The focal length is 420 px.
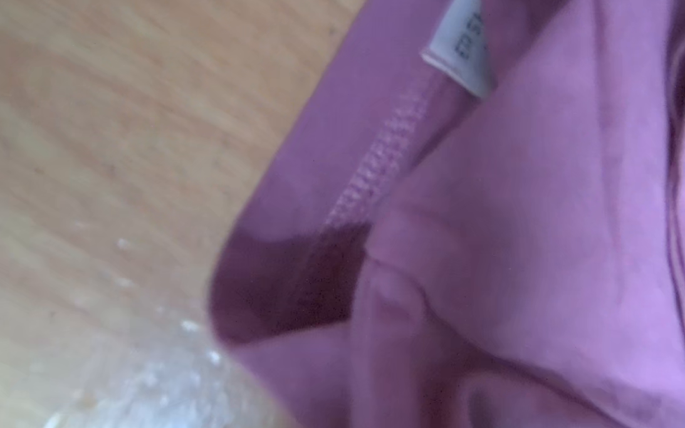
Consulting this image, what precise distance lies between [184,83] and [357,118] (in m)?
0.036

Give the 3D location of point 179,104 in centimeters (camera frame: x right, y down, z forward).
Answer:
(-3.2, -2.1, 9.6)

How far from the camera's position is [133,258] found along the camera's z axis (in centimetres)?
9.6

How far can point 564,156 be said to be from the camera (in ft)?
0.267

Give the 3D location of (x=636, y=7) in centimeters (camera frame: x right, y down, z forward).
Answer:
(6.0, -4.0, 7.8)

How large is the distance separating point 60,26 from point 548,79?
0.320 ft

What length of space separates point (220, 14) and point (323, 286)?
5.7cm

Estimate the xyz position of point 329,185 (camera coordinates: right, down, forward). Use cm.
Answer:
(-0.2, -0.6, 9.5)

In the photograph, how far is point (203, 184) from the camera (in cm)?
9.6

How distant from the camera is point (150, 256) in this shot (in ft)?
0.316

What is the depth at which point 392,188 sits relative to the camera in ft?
0.307

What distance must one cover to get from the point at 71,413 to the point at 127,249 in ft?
0.111

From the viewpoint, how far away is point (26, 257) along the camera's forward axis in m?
0.096

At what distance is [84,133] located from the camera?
96 millimetres

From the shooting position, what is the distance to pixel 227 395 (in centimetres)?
9.7

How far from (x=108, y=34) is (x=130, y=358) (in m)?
0.062

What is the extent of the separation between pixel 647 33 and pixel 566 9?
0.017 meters

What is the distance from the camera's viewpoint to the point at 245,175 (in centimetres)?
9.6
